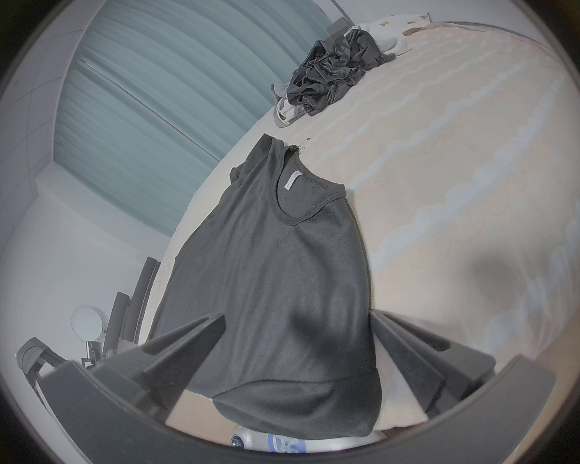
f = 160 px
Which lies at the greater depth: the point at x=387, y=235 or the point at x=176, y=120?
The point at x=176, y=120

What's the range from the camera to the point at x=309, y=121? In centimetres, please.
31.6 centimeters

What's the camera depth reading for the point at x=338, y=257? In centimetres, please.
12.0 centimeters

